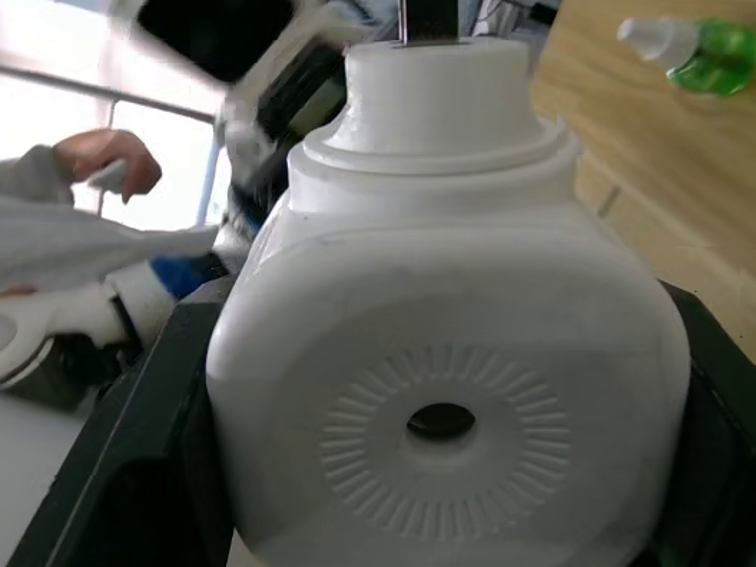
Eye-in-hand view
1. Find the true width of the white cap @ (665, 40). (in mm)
27 millimeters
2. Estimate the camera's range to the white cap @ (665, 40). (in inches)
13.0 inches
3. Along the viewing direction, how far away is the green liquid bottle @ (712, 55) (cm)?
33.3 centimeters
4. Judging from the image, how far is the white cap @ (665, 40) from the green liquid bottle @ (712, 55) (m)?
0.031 meters
